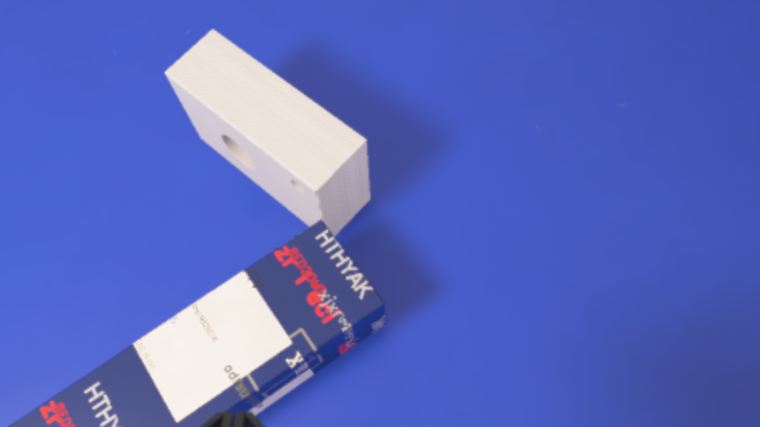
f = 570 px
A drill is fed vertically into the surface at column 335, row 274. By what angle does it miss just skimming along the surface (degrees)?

90 deg

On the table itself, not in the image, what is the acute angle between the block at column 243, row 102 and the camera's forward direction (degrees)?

48 deg

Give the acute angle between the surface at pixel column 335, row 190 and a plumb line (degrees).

0 deg

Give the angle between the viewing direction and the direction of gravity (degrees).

25 deg

